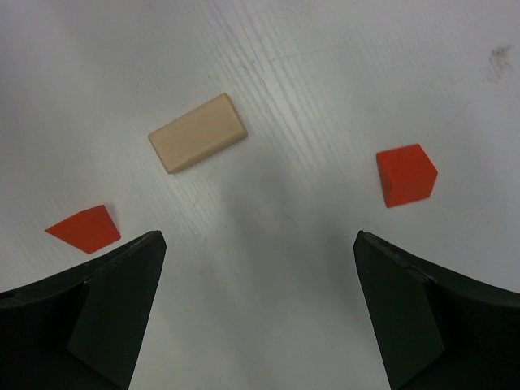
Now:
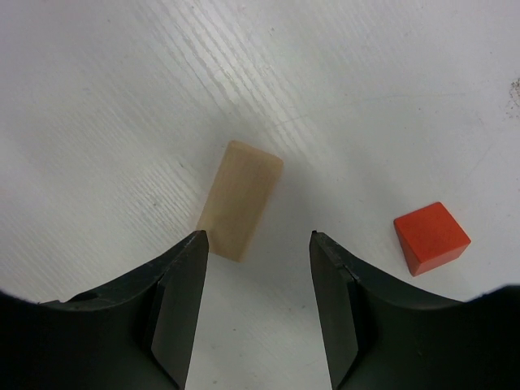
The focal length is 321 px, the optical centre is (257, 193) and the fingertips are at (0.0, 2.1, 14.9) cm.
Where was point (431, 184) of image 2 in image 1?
[412, 128]
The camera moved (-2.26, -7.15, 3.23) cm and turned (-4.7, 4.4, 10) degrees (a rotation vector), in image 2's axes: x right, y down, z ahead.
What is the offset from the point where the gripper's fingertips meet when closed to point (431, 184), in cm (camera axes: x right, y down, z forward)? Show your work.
Same point in image 1: (412, 128)
Lens distortion: small
Without the rotation = (412, 128) rotated by (4.7, -4.4, -10) degrees = (370, 79)
Disparity in y = 79 - 184 = -105 px
Pixels from centre = 79 - 193 = -114 px
Depth = (focal length * move down - pixels from centre * move ahead) / disparity = (321 * (-7.15) - (-114) * 3.23) / (-105) = (-2295.15 - (-368.22)) / (-105) = -1926.93 / (-105) = 18.4 cm
Right of the camera = (x - centre x) * depth / focal length = (431 - 257) * 18.4 / 321 = 10.0 cm
Down from the camera = (y - centre y) * depth / focal length = (184 - 193) * 18.4 / 321 = -0.5 cm
From the fingertips = (right, down, depth) - fingertips = (10.0, -0.5, 18.4) - (0.0, 2.1, 14.9) = (10.0, -2.6, 3.5) cm
Would closing now pinch that exact spot? no
